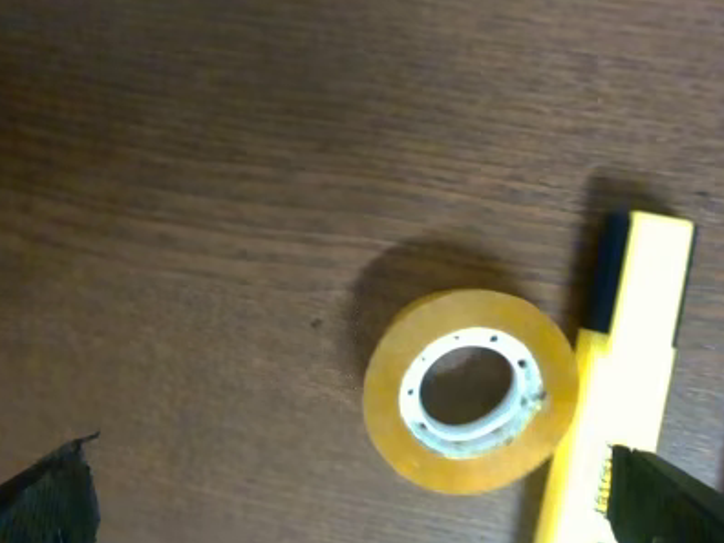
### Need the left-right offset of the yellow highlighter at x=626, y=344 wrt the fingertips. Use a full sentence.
Seen from the wrist camera, the yellow highlighter at x=626, y=344 is offset from the fingertips by 0.071 metres to the right.

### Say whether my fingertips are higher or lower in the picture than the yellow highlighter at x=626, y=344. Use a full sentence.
The fingertips are lower in the picture.

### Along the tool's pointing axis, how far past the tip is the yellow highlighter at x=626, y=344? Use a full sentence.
The approach depth from the fingertips to the yellow highlighter at x=626, y=344 is about 0.062 metres.

